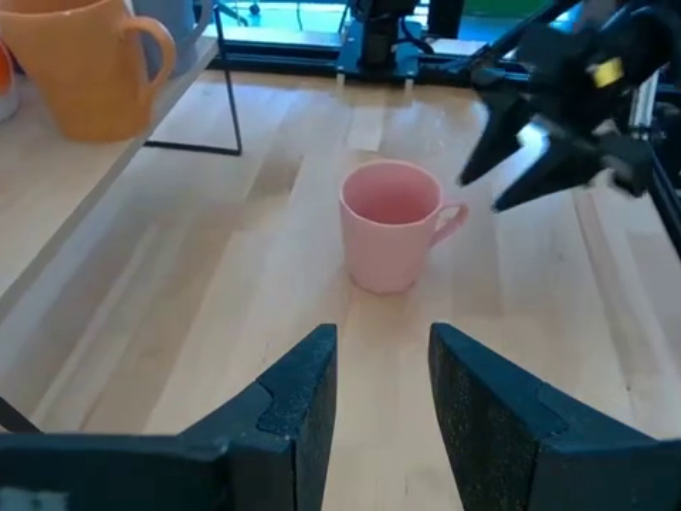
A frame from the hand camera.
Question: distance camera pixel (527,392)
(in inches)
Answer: 2.8 in from the camera.

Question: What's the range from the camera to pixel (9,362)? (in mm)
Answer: Roughly 391 mm from the viewpoint.

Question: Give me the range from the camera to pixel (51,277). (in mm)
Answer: Looks like 457 mm.

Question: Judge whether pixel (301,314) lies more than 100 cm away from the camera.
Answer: nope

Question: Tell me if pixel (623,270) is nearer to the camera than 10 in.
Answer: nope

